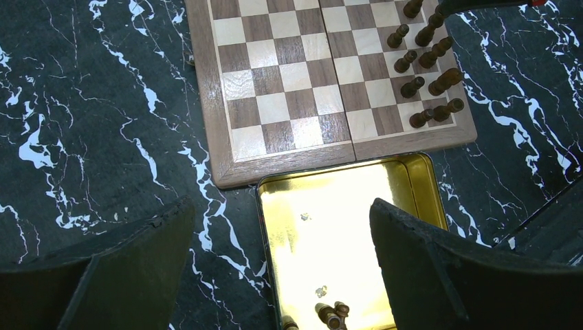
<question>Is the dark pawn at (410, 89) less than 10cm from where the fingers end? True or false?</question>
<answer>false</answer>
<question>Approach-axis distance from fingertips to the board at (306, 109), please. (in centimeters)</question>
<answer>16.0cm</answer>
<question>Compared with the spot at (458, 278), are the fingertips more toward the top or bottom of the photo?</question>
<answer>top</answer>
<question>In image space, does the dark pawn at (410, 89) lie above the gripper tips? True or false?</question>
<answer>true</answer>
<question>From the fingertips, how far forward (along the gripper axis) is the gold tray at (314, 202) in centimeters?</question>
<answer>9.0cm</answer>
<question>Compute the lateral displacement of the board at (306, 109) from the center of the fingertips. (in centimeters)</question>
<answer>right by 2.4cm</answer>
